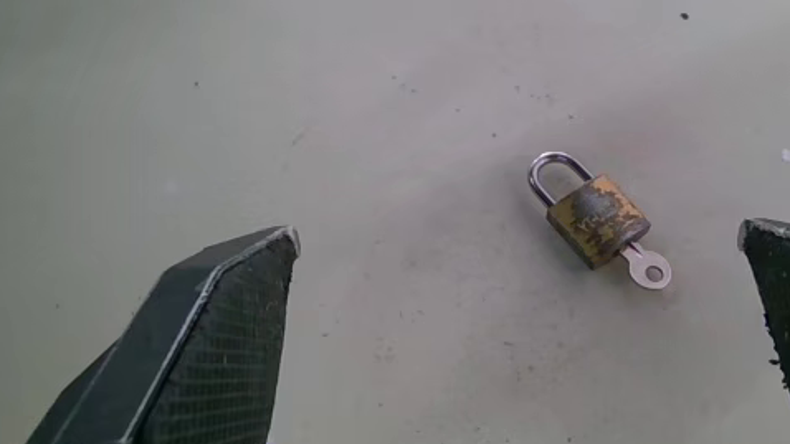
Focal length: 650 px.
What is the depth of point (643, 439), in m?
0.171
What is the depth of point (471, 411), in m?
0.184
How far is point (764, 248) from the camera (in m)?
0.095
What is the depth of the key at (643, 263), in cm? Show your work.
True span ≈ 1.6 cm
Edges: (627, 247), (665, 285)
Span in pixels = √((665 - 627)² + (285 - 247)²) = 54 px
Distance = focal length · true span / span in pixels = 650 · 1.6 / 54 = 19.3 cm
